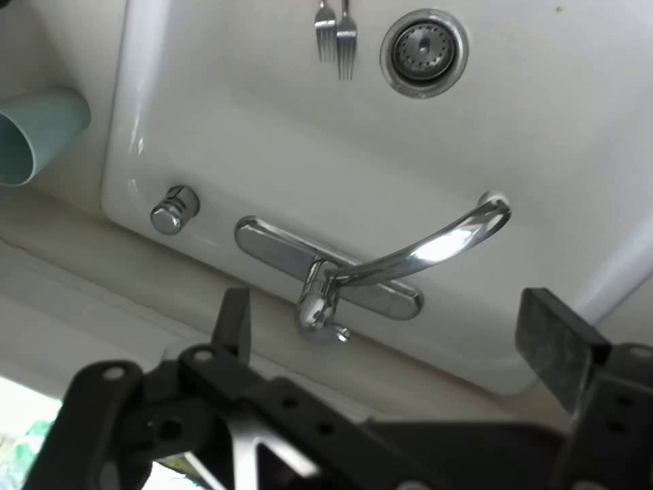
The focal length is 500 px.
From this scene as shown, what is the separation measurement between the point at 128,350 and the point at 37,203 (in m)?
0.26

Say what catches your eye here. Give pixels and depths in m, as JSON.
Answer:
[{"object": "faucet", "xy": [322, 293], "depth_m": 0.553}]

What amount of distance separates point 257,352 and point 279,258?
121 mm

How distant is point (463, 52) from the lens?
1.632 ft

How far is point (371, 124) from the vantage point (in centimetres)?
55.3

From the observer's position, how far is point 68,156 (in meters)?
0.62

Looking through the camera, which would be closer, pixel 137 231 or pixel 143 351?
pixel 143 351

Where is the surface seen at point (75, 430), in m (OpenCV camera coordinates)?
(-0.045, 0.033, 0.087)

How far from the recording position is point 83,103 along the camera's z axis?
0.57m

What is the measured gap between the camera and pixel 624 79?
19.33 inches

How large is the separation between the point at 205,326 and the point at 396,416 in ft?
0.88

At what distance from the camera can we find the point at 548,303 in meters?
0.15

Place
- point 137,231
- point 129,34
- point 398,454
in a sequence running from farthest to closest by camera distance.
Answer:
point 137,231 > point 129,34 > point 398,454

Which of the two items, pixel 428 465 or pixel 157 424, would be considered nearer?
pixel 428 465

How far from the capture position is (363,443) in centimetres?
8.0

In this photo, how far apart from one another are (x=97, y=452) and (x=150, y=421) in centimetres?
2.5

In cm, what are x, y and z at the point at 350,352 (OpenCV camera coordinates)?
(3.1, 14.2, 66.4)

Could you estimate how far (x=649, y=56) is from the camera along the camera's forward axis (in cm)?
47.9
